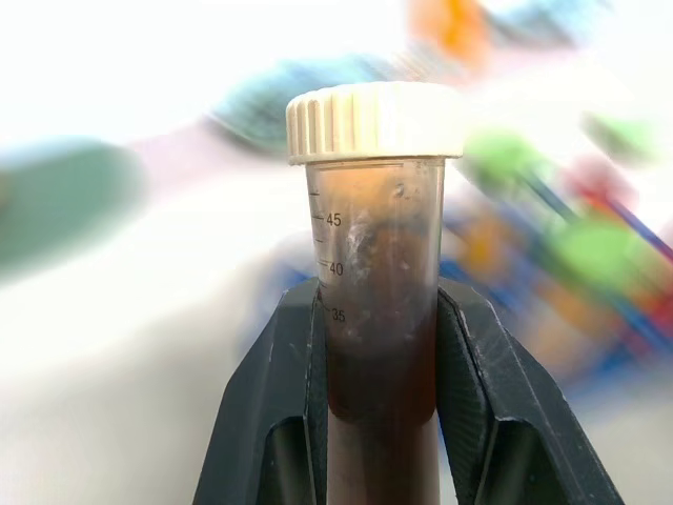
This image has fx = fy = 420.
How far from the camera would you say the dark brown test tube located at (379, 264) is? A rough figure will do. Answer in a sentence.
Measured from the camera, the dark brown test tube located at (379, 264) is 7 cm away.

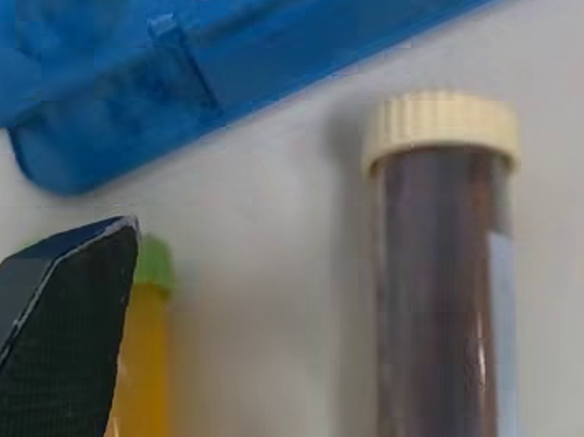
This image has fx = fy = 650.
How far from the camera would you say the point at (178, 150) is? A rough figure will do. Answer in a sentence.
Measured from the camera, the point at (178, 150) is 17 cm away.

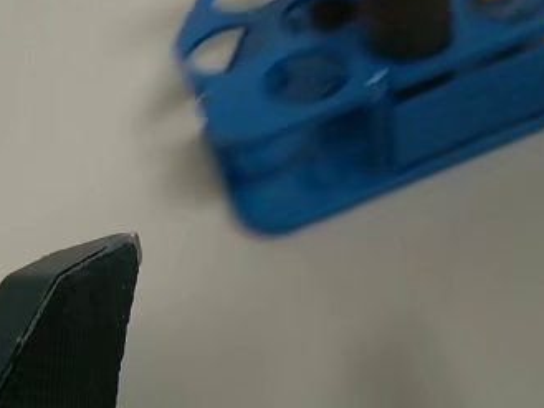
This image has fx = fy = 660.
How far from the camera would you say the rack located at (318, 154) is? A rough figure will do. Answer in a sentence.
Measured from the camera, the rack located at (318, 154) is 23 cm away.

